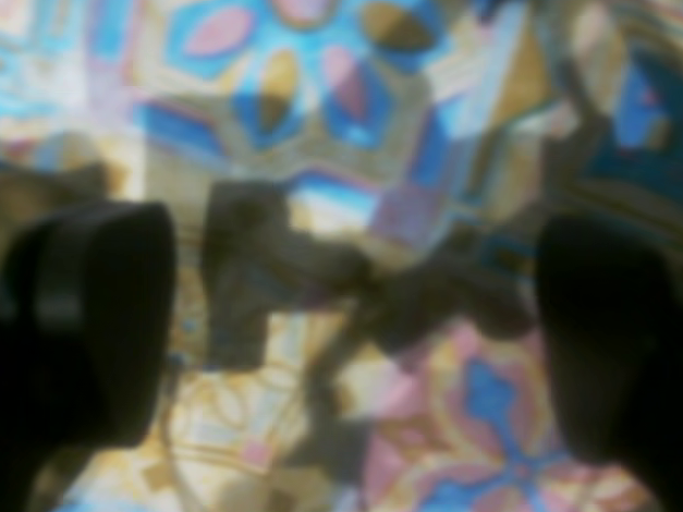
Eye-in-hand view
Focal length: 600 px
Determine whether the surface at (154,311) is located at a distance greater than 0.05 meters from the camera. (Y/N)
Y
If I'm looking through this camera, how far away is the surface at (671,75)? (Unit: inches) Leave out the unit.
5.3
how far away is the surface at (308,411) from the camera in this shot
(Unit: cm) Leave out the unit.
14.8
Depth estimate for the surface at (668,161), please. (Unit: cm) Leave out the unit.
13.9
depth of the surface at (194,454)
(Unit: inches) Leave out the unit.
5.9
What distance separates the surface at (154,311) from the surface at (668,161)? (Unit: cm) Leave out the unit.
11.9
